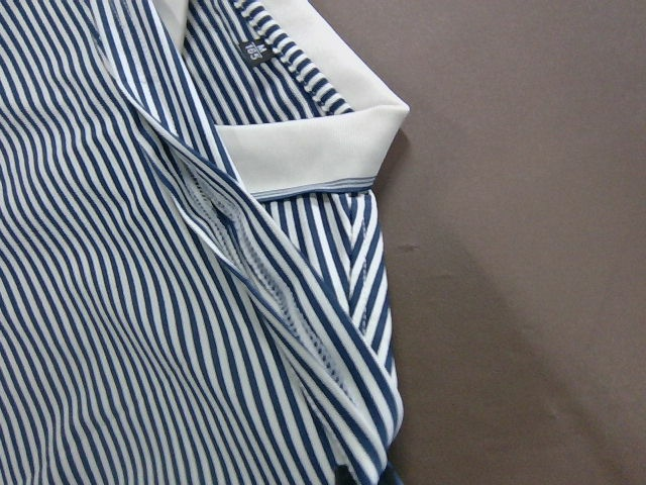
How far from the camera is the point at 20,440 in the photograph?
0.23 metres

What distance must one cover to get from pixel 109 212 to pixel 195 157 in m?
0.06

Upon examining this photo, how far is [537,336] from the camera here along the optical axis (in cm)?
19.9

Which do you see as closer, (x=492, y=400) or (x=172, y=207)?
(x=492, y=400)

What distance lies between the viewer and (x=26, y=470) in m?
0.23

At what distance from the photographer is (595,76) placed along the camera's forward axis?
0.21 meters

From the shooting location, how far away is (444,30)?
226mm

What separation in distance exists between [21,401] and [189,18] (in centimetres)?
21.3

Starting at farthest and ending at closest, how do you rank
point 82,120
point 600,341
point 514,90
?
1. point 82,120
2. point 514,90
3. point 600,341

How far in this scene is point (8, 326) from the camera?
236 millimetres

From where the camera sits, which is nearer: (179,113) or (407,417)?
(407,417)

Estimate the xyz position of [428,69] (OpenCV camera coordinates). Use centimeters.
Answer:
(5.0, -8.3, 22.5)

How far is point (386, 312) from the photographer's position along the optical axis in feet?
0.69

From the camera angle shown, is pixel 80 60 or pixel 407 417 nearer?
pixel 407 417

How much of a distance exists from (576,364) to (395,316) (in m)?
0.08

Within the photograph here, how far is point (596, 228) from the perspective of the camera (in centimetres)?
20.1

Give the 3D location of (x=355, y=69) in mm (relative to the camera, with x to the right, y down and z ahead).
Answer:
(15, -82, 224)

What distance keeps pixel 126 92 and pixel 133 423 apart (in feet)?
0.52

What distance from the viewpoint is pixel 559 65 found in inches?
8.41

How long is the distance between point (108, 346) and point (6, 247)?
79 millimetres

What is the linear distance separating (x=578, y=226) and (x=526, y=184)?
0.093 ft

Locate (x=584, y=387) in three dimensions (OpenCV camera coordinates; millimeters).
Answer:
(108, 61, 193)

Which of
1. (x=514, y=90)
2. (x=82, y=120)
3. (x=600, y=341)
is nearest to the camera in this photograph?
(x=600, y=341)
